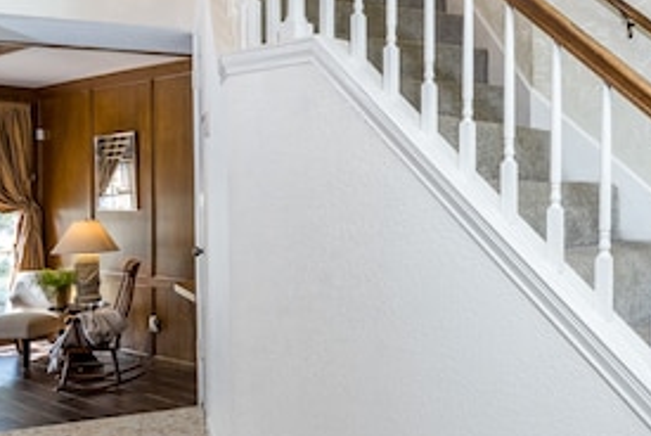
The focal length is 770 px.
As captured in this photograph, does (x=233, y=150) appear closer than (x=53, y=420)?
Yes

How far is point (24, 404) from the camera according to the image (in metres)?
5.63

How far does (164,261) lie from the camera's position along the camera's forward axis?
23.4ft

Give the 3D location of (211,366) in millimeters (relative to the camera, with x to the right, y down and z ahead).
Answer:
(-486, 669, 3662)

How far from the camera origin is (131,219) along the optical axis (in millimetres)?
7567

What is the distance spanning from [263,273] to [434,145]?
2.74 feet

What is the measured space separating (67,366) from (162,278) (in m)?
1.22

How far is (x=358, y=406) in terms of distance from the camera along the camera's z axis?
2323mm

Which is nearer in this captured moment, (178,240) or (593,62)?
(593,62)

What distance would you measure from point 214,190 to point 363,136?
40.9 inches

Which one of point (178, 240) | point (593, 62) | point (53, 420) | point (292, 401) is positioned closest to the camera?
point (593, 62)

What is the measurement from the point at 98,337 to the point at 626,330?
5075mm

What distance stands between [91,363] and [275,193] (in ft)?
14.2

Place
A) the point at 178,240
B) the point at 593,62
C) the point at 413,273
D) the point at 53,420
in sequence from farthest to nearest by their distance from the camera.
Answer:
the point at 178,240 → the point at 53,420 → the point at 413,273 → the point at 593,62

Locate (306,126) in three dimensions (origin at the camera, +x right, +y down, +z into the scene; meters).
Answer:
(-0.05, -0.28, 2.44)

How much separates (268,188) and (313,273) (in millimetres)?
342

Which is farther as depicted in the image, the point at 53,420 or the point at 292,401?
the point at 53,420

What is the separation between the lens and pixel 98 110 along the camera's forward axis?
805 cm

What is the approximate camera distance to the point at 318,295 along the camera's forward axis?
7.97ft

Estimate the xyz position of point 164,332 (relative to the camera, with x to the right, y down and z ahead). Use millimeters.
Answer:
(-1326, 991, 7062)

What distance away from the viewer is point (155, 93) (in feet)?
23.9

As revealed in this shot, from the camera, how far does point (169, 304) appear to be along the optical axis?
276 inches

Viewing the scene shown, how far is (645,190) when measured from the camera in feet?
9.08
